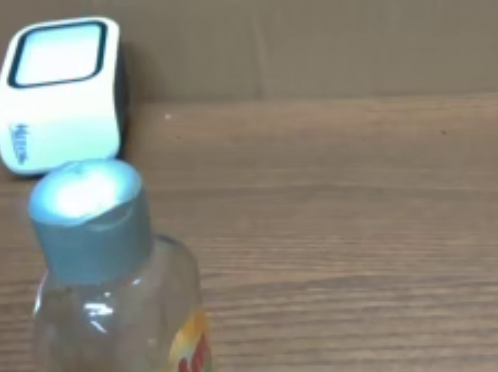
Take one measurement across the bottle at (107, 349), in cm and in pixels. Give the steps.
Actual size ≈ 4.9 cm
Edges: (39, 365), (207, 327)
Apparent size = √((207 − 39)² + (365 − 327)²) = 172 px
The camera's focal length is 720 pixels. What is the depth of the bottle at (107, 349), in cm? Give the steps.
Distance = focal length × actual size ÷ apparent size = 720 × 4.9 ÷ 172 = 20.5 cm
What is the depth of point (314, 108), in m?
0.63
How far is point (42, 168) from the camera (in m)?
0.54
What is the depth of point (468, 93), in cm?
63.7
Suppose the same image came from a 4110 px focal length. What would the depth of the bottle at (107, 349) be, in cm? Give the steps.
Distance = focal length × actual size ÷ apparent size = 4110 × 4.9 ÷ 172 = 117.1 cm
